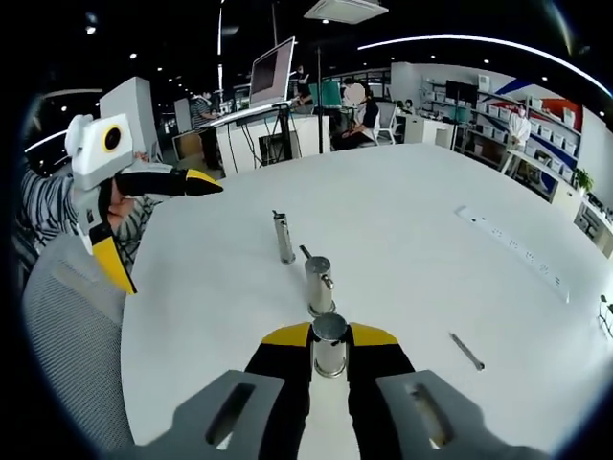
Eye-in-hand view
Please tell me whether the spot at pixel (165, 154) or the loose grey cotter pin @ (465, 352) is farther from the camera.
A: the loose grey cotter pin @ (465, 352)
B: the spot at pixel (165, 154)
-> B
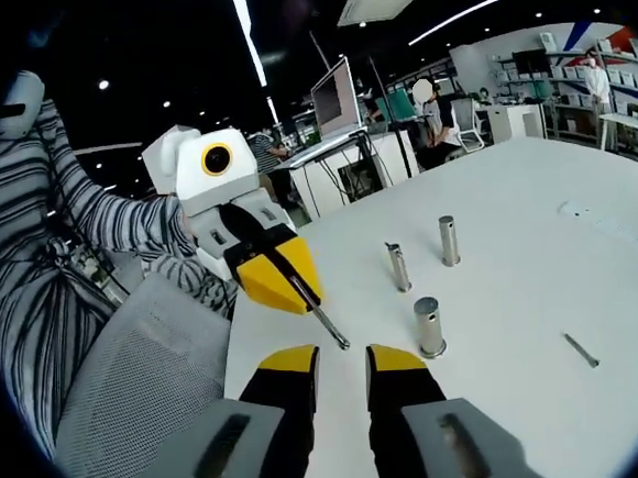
Please tell me whether the spot at pixel (133, 189) or the spot at pixel (431, 204) is farther from the camera.
A: the spot at pixel (133, 189)
B: the spot at pixel (431, 204)
-> A
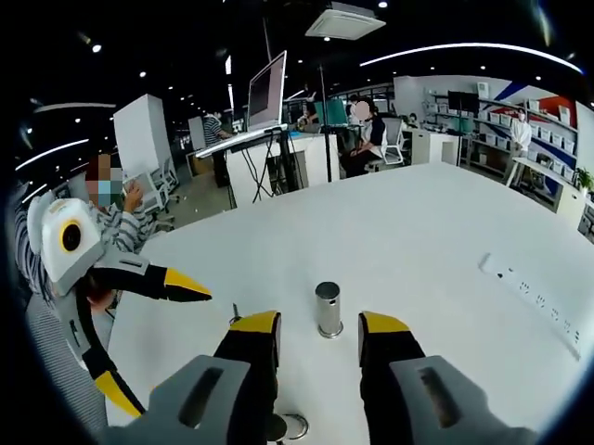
Please tell me whether the bare pin @ (329, 307) or the spot at pixel (210, 187) is farther from the camera.
A: the spot at pixel (210, 187)
B: the bare pin @ (329, 307)
-> A
